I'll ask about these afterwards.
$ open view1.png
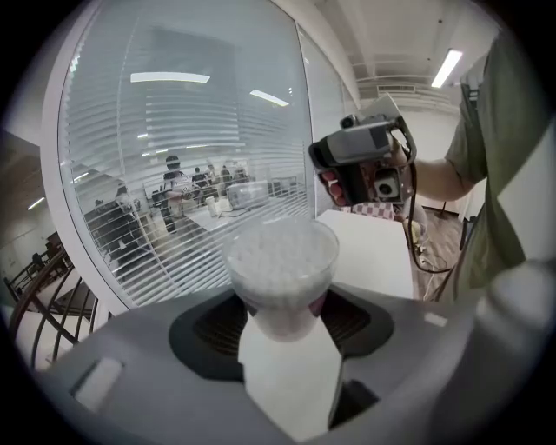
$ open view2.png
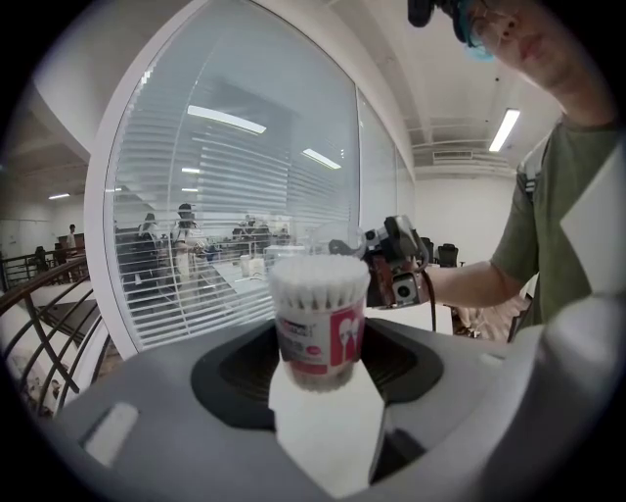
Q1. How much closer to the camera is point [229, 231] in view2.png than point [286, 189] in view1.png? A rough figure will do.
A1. 29 centimetres.

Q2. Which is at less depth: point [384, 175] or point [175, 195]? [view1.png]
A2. Point [384, 175].

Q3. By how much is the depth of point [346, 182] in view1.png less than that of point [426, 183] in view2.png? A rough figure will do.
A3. 291 centimetres.

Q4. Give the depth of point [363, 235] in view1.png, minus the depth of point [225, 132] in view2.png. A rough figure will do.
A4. 37 centimetres.

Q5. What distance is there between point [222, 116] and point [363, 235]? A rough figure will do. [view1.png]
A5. 88 centimetres.

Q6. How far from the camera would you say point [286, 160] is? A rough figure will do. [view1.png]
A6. 64 centimetres.

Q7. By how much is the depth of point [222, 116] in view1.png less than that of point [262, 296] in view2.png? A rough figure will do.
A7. 15 centimetres.

